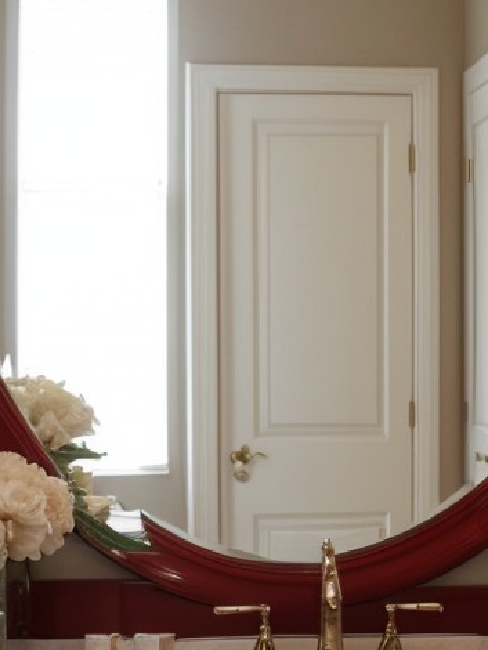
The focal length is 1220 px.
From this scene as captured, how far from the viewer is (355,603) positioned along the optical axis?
1928mm

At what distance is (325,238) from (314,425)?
0.29 m

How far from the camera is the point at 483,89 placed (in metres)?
1.87

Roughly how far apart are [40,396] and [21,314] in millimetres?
129

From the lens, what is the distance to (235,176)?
1.88 metres

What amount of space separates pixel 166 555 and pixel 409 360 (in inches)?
18.9

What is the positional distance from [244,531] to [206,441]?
0.15m

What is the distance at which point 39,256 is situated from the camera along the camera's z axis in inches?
74.4

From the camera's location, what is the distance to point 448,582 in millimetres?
1955

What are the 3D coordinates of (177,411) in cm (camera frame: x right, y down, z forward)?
(-10, 13, 189)

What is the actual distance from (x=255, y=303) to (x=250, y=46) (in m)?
0.40

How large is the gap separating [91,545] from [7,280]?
0.43m

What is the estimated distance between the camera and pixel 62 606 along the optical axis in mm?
1949

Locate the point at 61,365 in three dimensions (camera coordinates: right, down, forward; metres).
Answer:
(-0.28, 0.06, 1.91)

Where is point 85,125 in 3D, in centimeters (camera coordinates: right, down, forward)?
(-24, -31, 187)

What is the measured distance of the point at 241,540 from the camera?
1.92 meters

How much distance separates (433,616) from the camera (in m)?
1.93

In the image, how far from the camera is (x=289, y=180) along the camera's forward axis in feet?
6.16
